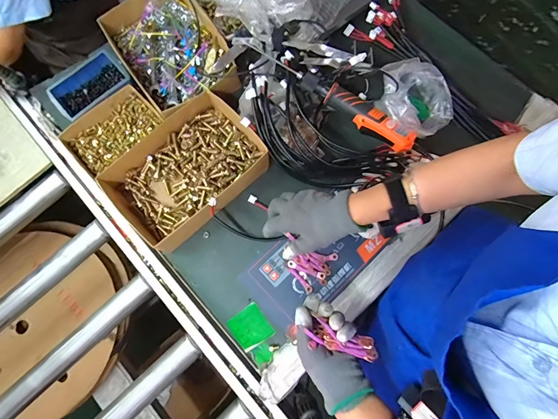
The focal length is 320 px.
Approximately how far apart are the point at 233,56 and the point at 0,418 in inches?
30.61

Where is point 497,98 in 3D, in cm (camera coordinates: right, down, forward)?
(45.1, -23.0, 66.5)

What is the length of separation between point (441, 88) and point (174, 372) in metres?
0.709

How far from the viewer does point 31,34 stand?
33.75 inches

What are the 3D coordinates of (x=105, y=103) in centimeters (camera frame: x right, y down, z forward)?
(-34.1, -20.8, 63.4)

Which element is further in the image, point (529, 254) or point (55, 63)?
point (55, 63)

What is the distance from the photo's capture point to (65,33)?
2.821 feet

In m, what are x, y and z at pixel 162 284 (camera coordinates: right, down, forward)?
(-0.218, 0.140, 0.600)

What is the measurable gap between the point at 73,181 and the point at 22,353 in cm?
41.8

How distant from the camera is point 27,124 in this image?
68.3 cm

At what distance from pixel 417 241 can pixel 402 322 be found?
192 millimetres

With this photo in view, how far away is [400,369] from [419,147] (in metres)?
0.367

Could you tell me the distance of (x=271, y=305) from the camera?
565 mm

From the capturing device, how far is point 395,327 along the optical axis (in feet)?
1.457

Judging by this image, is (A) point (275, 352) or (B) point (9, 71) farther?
(B) point (9, 71)

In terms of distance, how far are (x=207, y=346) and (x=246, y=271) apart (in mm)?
149

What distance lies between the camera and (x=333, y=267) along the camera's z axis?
57.7cm

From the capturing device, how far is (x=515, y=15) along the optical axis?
3.183ft

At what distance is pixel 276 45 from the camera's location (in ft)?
1.925

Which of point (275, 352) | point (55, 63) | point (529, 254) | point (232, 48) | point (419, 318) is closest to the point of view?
point (529, 254)

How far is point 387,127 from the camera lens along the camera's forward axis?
0.563 metres

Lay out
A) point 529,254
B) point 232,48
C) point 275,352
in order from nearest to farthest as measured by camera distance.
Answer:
point 529,254, point 275,352, point 232,48

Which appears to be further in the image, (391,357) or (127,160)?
(127,160)
